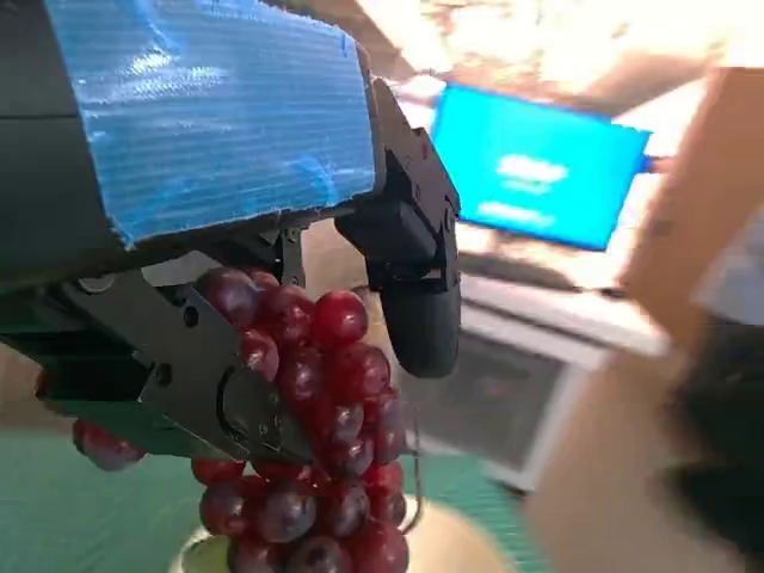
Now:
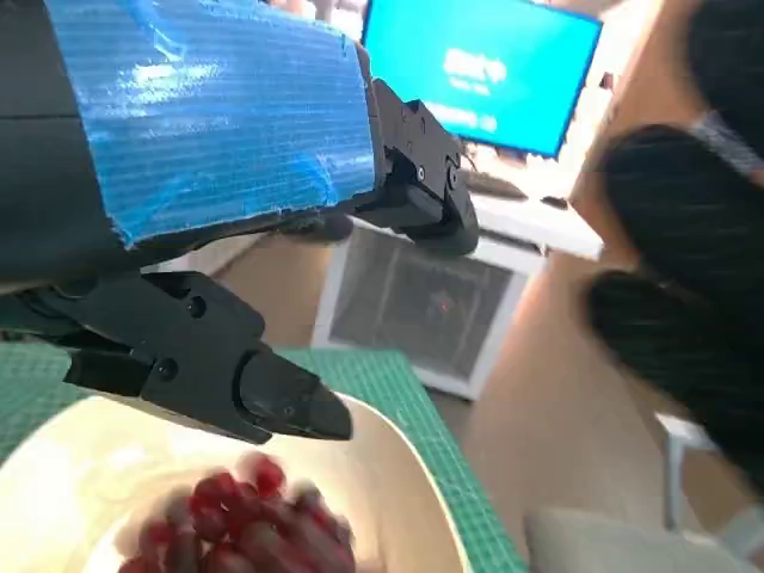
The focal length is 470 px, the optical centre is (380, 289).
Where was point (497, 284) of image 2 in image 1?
[549, 375]
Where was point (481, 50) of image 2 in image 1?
[535, 155]
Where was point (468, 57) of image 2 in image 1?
[527, 162]
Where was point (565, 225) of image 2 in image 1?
[617, 317]
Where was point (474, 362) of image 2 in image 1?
[526, 452]
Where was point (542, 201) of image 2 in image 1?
[593, 293]
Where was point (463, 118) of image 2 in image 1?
[518, 215]
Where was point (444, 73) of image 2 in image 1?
[500, 175]
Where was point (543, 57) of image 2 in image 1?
[594, 162]
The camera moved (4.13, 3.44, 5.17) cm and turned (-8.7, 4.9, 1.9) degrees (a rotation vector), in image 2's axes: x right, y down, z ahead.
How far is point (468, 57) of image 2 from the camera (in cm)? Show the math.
In image 1: (527, 162)
Lens distortion: small
Without the rotation = (527, 162) rotated by (8.7, -4.9, -1.9) degrees = (485, 81)
Shift in y = 81 − 57 = 24 px
Pixels from centre = 81 − 289 = -208 px
Depth = (focal length × move down − pixels from centre × move ahead) ÷ shift = (470 × 3.44 − (-208) × 5.17) ÷ 24 = (1616.8 − (-1075.36)) ÷ 24 = 2692.16 ÷ 24 = 112.2 cm
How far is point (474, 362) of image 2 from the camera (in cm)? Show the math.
In image 1: (526, 452)
Lens distortion: small
Without the rotation = (526, 452) rotated by (8.7, -4.9, -1.9) degrees = (482, 369)
Shift in x = 482 − 474 = 8 px, too small to triangulate
Depth by eye ≈ 156.6 cm
